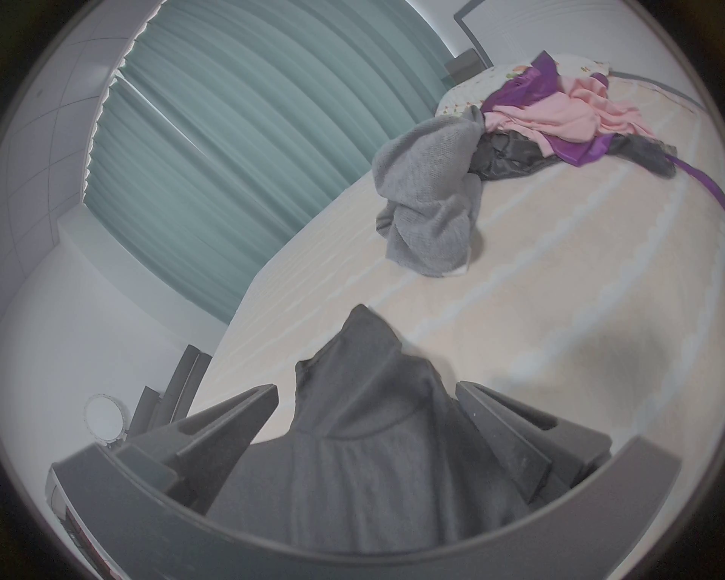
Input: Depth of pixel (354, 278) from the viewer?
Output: Roughly 12.7 in
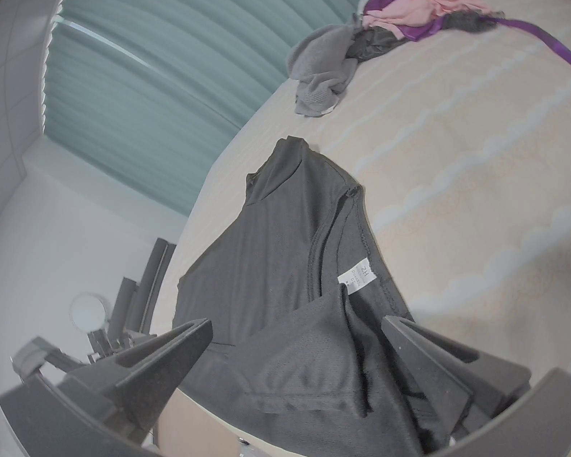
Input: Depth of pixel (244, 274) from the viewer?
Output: Roughly 10.4 in
